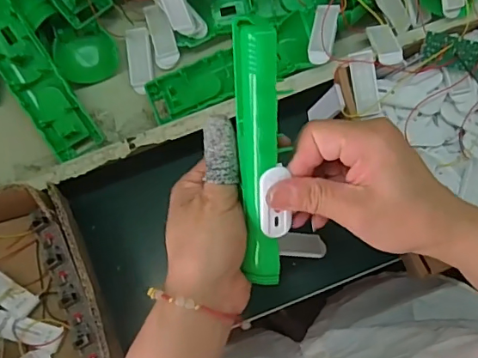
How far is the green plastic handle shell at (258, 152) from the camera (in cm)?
28.4
